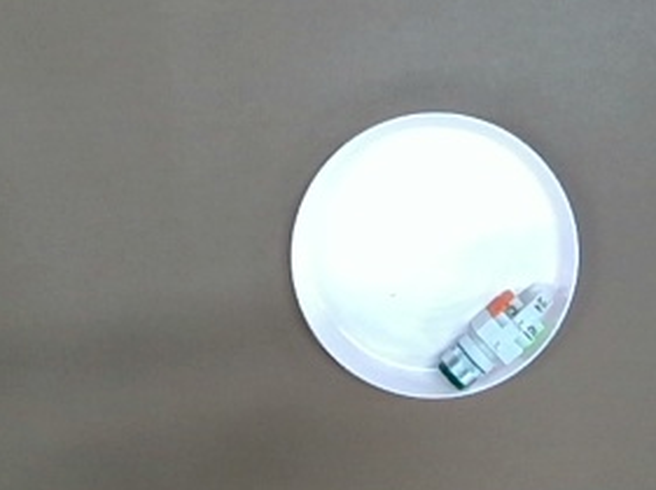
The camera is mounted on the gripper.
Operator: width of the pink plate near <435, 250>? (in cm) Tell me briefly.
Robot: I'd put it at 18.7 cm.
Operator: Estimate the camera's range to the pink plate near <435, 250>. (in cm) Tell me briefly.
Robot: Close to 59.3 cm.
